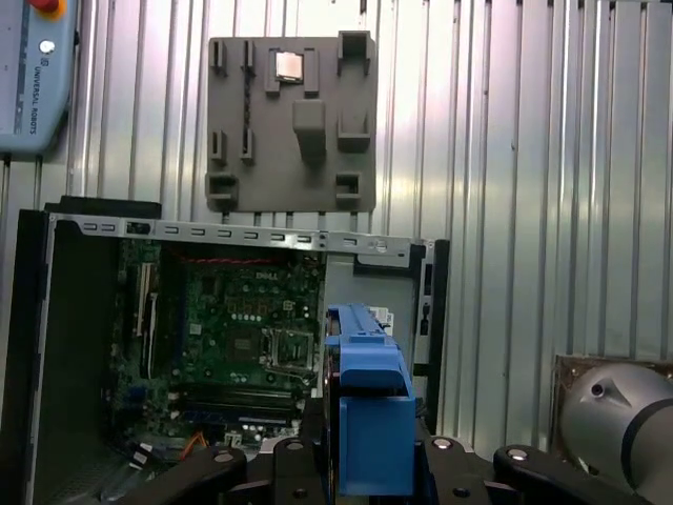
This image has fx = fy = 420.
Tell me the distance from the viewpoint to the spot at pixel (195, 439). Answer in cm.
46.5 cm
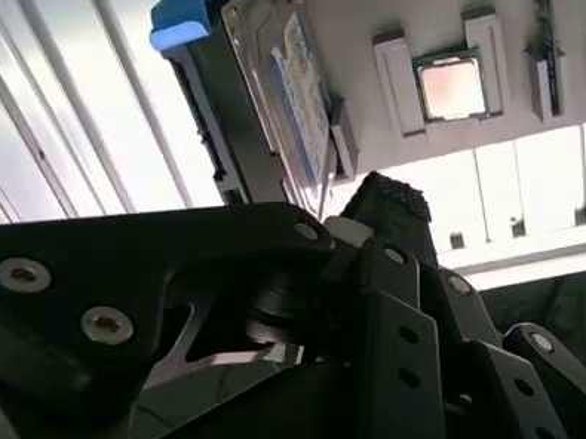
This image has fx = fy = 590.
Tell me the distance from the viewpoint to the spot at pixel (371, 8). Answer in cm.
30.5 cm
